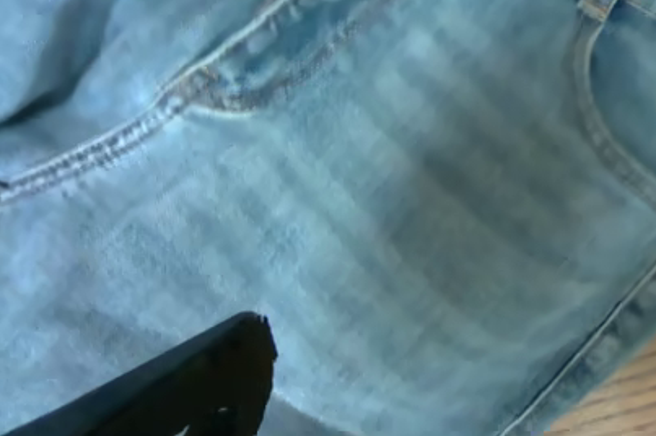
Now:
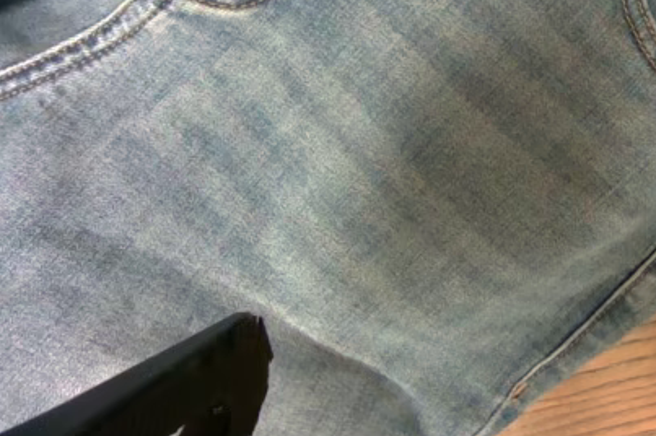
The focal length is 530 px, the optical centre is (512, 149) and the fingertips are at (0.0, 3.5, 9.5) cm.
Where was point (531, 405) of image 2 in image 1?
out of view
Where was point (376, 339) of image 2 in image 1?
[358, 406]
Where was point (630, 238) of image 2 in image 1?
[587, 304]
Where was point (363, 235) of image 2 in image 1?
[347, 307]
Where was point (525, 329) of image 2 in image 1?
[496, 393]
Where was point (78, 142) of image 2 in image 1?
[94, 230]
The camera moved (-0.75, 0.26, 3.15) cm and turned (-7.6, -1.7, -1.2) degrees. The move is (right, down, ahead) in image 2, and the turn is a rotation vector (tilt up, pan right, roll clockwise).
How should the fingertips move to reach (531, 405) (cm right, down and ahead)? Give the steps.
Match in image 1: out of view, so can't triangulate
Depth ≈ 23.4 cm
Right of the camera = (x - centre x) × depth / focal length = (531 - 512) × 23.4 / 530 = 0.8 cm
Down from the camera = (y - centre y) × depth / focal length = (405 - 149) × 23.4 / 530 = 11.3 cm
From the fingertips = (right, down, depth) - fingertips = (0.8, 11.3, 23.4) - (0.0, 3.5, 9.5) = (0.8, 7.8, 13.9) cm
If I closed now, would that point be between the fingertips? no
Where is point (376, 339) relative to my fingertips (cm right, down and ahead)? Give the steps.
Match in image 1: (358, 406)
Lens distortion: small, but the shift is too small to rely on once the turn is undone
Depth ≈ 22.3 cm
Right of the camera = (x - centre x) × depth / focal length = (376 - 512) × 22.3 / 530 = -5.7 cm
Down from the camera = (y - centre y) × depth / focal length = (339 - 149) × 22.3 / 530 = 8.0 cm
From the fingertips = (right, down, depth) - fingertips = (-5.7, 8.0, 22.3) - (0.0, 3.5, 9.5) = (-5.7, 4.5, 12.8) cm
If I closed now, would that point be between the fingertips? no
